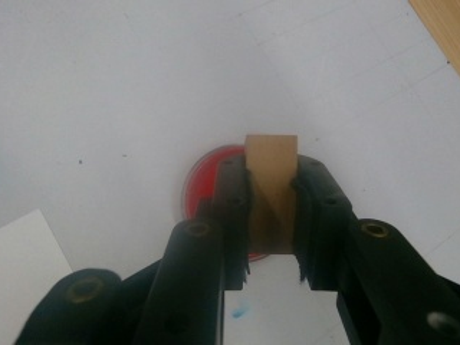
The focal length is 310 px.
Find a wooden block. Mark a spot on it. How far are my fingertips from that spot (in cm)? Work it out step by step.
Where the fingertips would meet: at (267, 190), depth: about 11.2 cm
Wooden block: at (270, 150), depth: about 9.4 cm
Forward = object depth - fingertip depth = 9.4 - 11.2 = -1.8 cm
Right of the fingertips: about 0.0 cm
Down from the fingertips: about -1.3 cm
Total distance = sqrt(forward^2 + right^2 + down^2) = sqrt((-1.8)^2 + 0.0^2 + (-1.3)^2) = 2.2 cm
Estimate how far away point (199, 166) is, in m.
0.211
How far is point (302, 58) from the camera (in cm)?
25.6
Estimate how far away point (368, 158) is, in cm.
24.9
